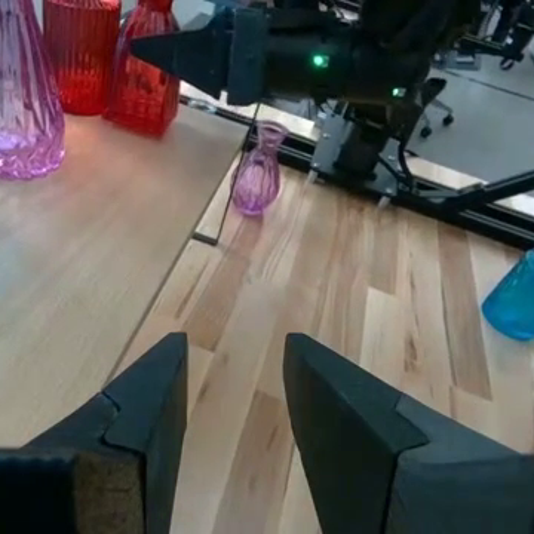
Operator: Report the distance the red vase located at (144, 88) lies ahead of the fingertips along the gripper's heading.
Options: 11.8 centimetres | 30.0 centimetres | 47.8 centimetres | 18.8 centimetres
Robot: 30.0 centimetres
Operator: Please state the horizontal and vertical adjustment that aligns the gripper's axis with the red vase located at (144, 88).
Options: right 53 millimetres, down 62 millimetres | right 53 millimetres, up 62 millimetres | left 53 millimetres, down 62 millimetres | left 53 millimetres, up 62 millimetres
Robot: left 53 millimetres, up 62 millimetres
